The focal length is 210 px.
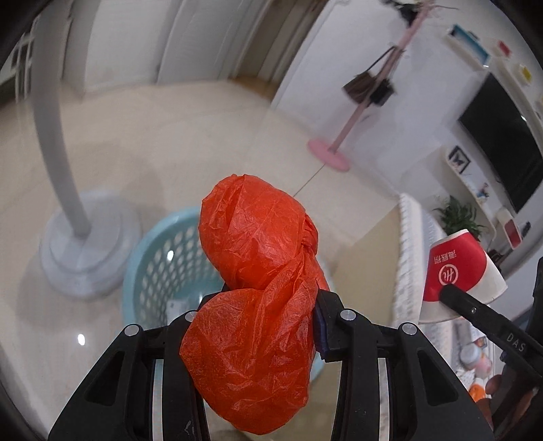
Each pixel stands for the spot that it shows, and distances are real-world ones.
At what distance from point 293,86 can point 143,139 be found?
51.67 inches

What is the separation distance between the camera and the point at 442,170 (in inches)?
48.22

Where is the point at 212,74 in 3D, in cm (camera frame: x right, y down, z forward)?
(-59.6, -150.9, 163.8)

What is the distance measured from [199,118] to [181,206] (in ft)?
2.369

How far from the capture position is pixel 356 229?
1015mm

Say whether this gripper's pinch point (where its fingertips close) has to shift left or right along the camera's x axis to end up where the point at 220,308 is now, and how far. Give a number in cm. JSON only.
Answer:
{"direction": "left", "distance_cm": 1.9}

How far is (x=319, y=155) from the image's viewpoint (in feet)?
4.436

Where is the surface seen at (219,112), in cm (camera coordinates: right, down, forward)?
(-35.8, -76.4, 124.5)

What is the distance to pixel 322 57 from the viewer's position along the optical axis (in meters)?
1.233

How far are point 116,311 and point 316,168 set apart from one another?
1.236 meters

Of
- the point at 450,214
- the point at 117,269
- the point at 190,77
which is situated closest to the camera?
the point at 117,269

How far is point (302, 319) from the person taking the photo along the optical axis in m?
0.078

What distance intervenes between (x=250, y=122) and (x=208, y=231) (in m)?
1.409

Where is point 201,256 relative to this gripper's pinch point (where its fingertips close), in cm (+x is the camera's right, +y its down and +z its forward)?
(-12.4, 2.1, 21.7)

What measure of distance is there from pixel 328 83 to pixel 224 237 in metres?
1.756

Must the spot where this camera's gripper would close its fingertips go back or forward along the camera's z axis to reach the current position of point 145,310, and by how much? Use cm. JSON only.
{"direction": "forward", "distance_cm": 7.6}

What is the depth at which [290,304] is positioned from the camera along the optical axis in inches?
3.16

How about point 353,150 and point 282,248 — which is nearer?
point 282,248

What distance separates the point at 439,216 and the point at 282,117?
5.270 ft

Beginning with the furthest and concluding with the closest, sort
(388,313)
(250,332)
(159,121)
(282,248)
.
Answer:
(159,121) > (388,313) > (282,248) > (250,332)

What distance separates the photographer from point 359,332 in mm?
64

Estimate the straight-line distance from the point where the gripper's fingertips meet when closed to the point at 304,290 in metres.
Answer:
0.045

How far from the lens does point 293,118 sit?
1666mm

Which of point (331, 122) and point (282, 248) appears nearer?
point (282, 248)

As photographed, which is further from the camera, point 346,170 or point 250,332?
point 346,170

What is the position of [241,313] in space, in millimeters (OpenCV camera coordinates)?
(-11, 32, 71)

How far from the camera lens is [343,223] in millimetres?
996
